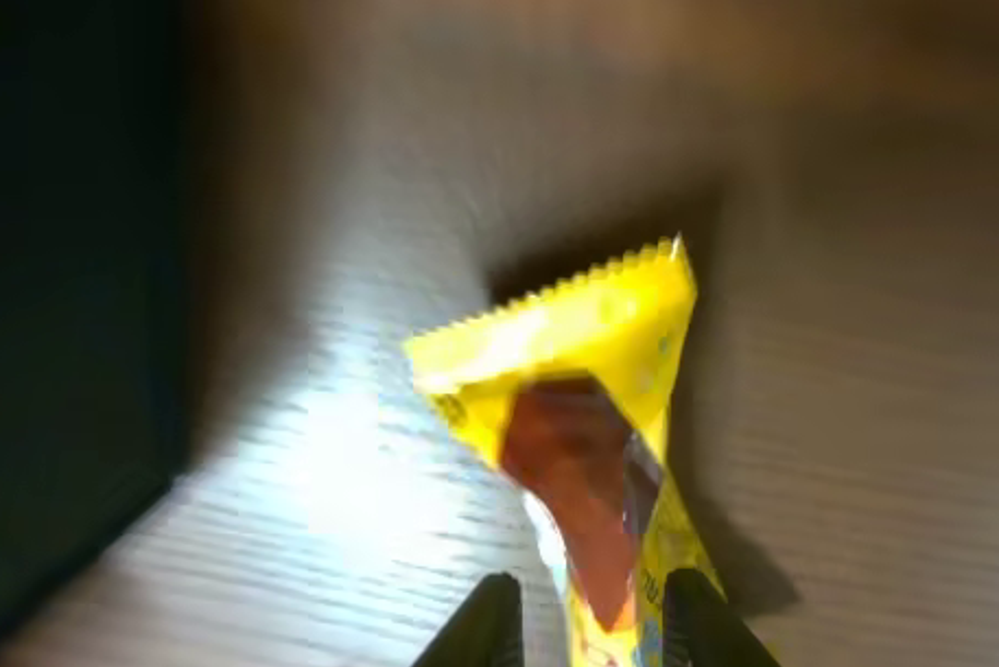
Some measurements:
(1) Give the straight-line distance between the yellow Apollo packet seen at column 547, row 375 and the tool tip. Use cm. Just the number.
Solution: 4.5
